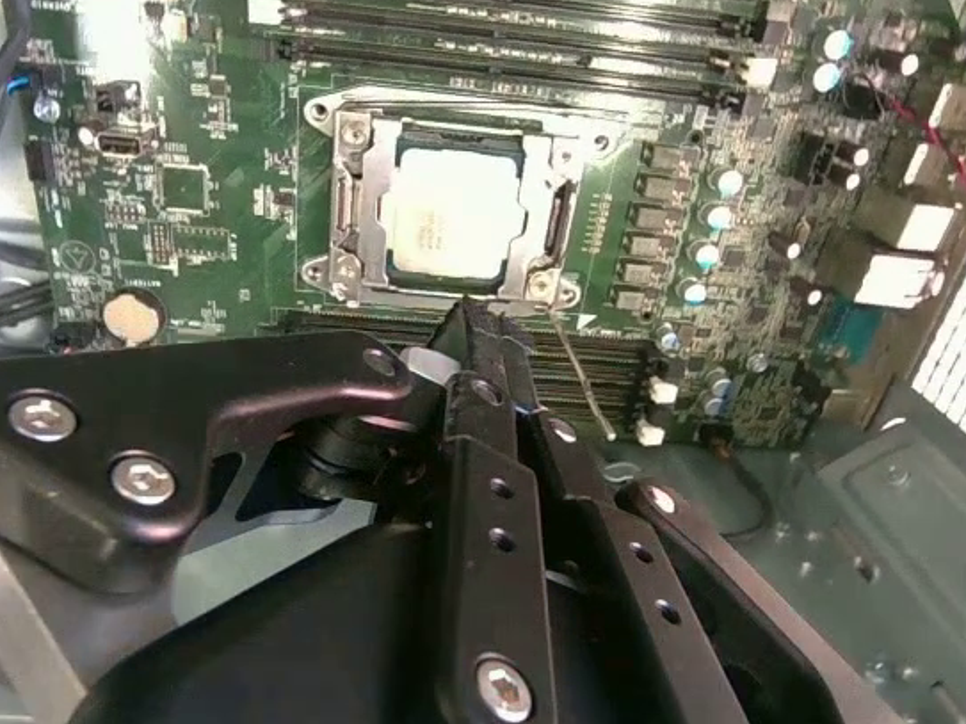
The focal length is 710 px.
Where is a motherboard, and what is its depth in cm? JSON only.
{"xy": [650, 155], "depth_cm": 23.5}
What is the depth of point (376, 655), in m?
0.068
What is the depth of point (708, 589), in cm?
10.3
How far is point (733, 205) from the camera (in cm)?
24.8
